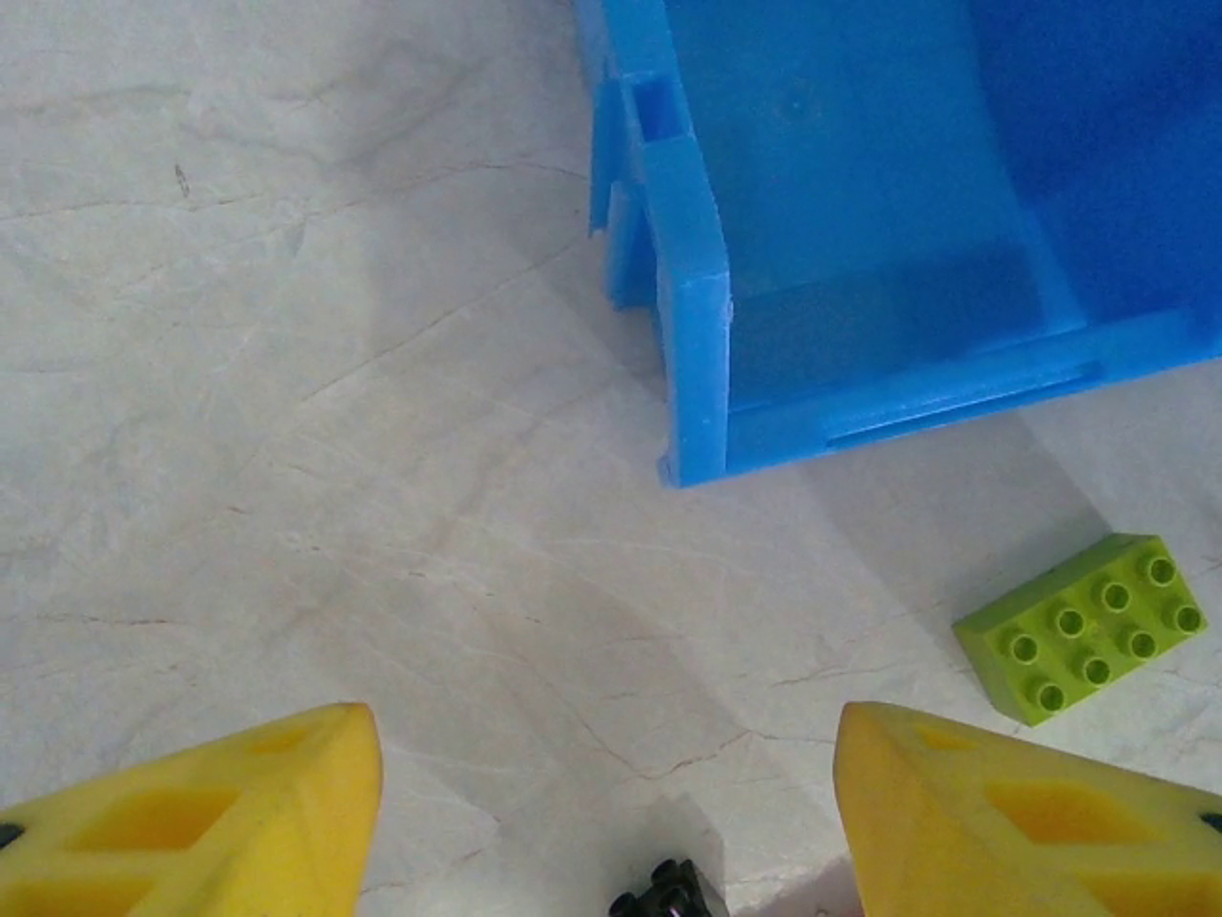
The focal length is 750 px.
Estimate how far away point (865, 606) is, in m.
0.239
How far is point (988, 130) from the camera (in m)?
0.248
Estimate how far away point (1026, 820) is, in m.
0.070
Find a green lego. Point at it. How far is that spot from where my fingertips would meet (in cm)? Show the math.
Where the fingertips would meet: at (606, 745), depth: about 9.3 cm
Green lego: at (1089, 621), depth: about 22.2 cm
Forward = object depth - fingertip depth = 22.2 - 9.3 = 12.9 cm
Right of the fingertips: about 14.6 cm
Down from the fingertips: about 1.3 cm
Distance = sqrt(forward^2 + right^2 + down^2) = sqrt(12.9^2 + 14.6^2 + 1.3^2) = 19.5 cm
